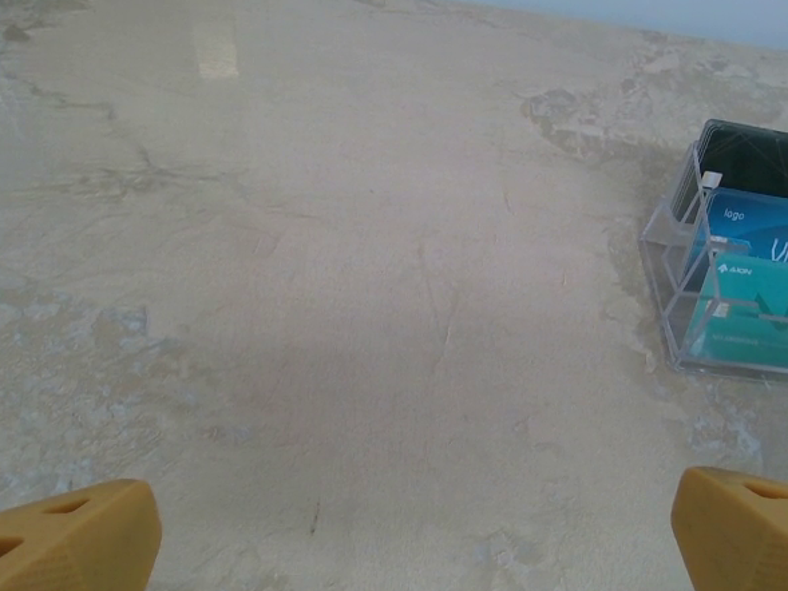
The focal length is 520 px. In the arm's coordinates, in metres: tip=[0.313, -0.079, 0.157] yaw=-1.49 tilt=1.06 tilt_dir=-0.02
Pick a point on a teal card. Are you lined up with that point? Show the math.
Teal card: at (739, 334)
Where the gripper would land if it went straight down: (347, 586)
Offset right in the image ≈ 0.200 m
Offset up in the image ≈ 0.120 m
Image right, in the arm's axes = (cos(yaw), sin(yaw)) = (cos(-1.49), sin(-1.49)) = (0.081, -0.997)
Image up, in the arm's axes = (-sin(yaw), cos(yaw)) = (0.997, 0.081)
Move = offset right · image right + offset up · image up = 0.200 · (0.081, -0.997) + 0.120 · (0.997, 0.081) = (0.136, -0.190) m
Target = tip + move = (0.313, -0.079) + (0.136, -0.190) = (0.449, -0.269) m
Length of the move = √(0.136² + (-0.190)²) = 0.234 m
Lined up (within 0.02 m)? 0.234 ≥ 0.02, so no
